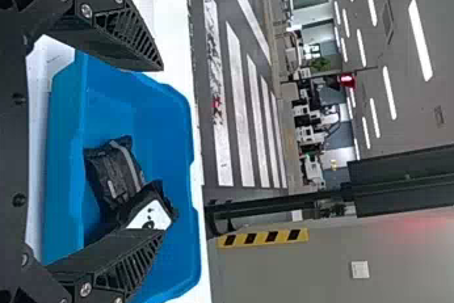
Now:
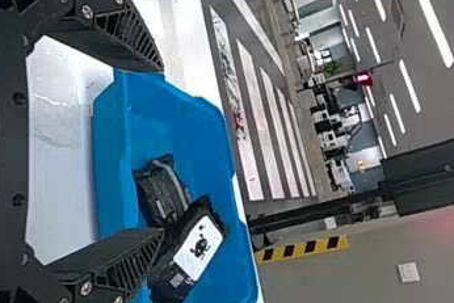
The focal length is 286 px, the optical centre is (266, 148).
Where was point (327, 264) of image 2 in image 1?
[285, 254]
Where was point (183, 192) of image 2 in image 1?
[137, 174]
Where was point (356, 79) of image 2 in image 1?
[339, 79]
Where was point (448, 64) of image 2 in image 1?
[426, 78]
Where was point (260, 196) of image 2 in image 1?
[230, 182]
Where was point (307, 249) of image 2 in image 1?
[268, 239]
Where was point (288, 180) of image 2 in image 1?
[260, 169]
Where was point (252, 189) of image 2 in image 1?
[222, 174]
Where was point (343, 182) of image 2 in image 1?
[314, 178]
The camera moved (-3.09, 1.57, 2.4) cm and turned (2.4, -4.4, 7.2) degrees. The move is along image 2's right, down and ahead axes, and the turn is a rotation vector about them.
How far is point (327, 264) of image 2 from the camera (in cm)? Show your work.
In image 1: (285, 254)
Lens distortion: small
Corrected for the turn = (285, 254) rotated by (-2.4, 4.4, -7.2) degrees = (322, 264)
Shift in x = 322 - 327 = -5 px, too small to triangulate
Depth: about 227.3 cm
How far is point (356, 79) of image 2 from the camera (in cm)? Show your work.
In image 1: (339, 79)
Lens distortion: small
Corrected for the turn = (339, 79) rotated by (-2.4, 4.4, -7.2) degrees = (353, 80)
Shift in x = 353 - 356 = -3 px, too small to triangulate
Depth: about 728.3 cm
